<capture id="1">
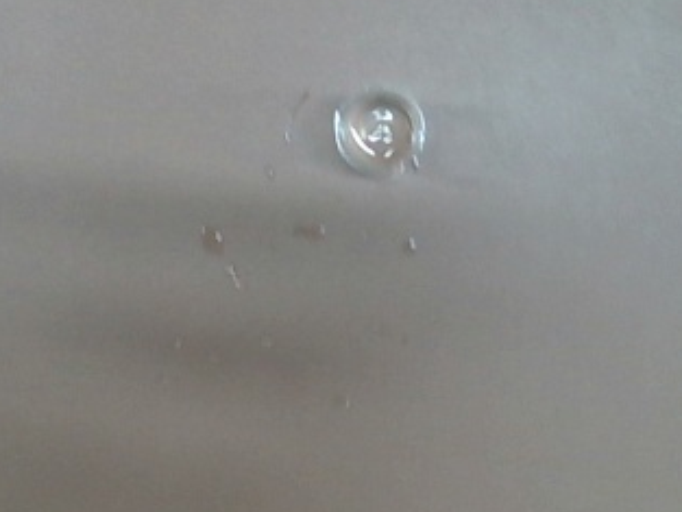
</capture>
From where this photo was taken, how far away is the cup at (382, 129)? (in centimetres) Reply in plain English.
Estimated at 54 centimeters.
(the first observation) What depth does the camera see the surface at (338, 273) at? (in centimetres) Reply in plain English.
55 centimeters from the camera.
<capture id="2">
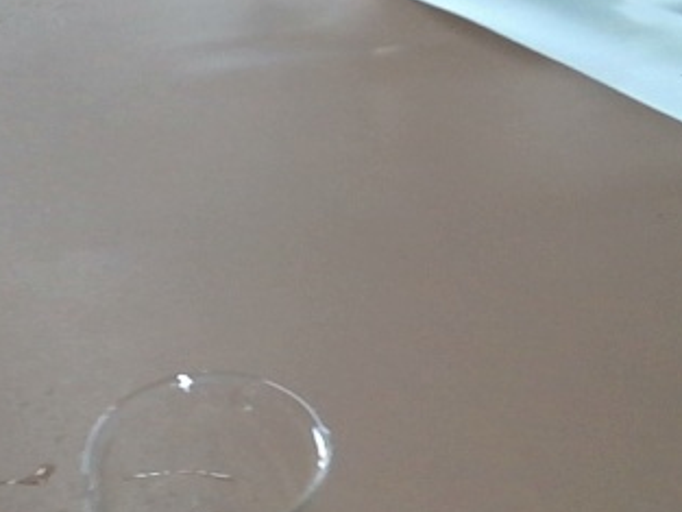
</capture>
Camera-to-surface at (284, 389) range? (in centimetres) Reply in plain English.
I'd estimate 28 centimeters.
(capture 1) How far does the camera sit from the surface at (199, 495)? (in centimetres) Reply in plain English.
58 centimeters, roughly.
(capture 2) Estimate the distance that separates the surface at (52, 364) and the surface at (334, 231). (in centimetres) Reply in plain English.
It's about 14 centimeters.
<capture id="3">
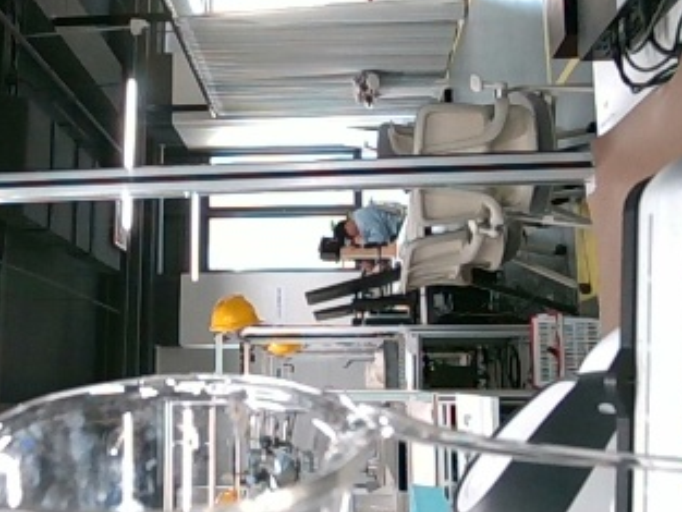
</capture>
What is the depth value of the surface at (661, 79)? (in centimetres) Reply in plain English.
Roughly 96 centimeters.
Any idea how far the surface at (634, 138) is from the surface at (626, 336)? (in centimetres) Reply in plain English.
I get 91 centimeters.
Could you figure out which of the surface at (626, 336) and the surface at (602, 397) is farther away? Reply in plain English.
The farther one is the surface at (602, 397).
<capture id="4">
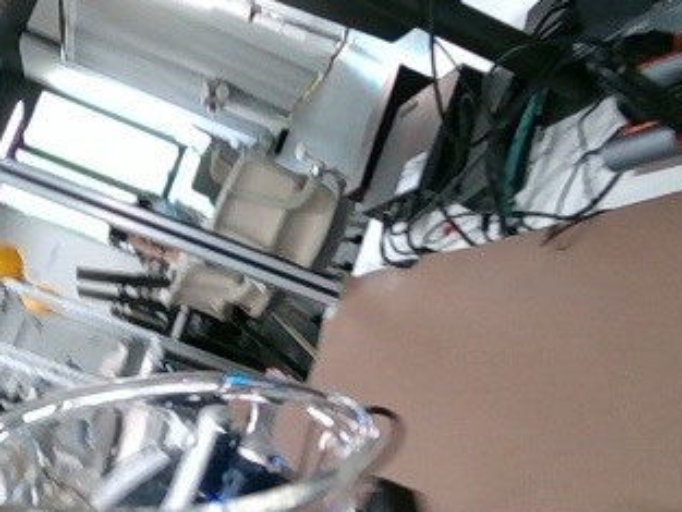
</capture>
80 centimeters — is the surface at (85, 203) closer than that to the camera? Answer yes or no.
no
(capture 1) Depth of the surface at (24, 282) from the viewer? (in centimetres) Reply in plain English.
It's about 57 centimeters away.
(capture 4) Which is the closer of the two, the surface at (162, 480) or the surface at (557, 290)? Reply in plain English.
It looks like the surface at (162, 480) is nearer.
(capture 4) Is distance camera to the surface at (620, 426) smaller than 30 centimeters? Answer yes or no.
no
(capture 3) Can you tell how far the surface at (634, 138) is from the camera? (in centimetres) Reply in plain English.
106 centimeters, roughly.
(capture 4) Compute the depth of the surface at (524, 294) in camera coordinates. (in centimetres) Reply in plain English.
Depth: 81 centimeters.
